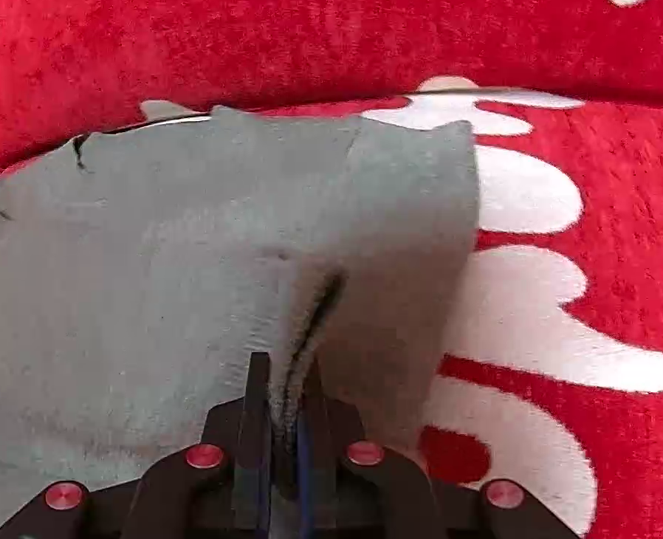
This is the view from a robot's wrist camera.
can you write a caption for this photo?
a black gripper pinches a fold of grey cloth over a red and white patterned fabric.

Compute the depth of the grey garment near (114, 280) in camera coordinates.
approx. 20.9 centimetres

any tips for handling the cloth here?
keep a firm pinch on the fold and lift slowly so it doesn't slip or bunch up.

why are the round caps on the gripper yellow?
they're red, not yellow

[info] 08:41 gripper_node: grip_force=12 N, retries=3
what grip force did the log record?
12 N

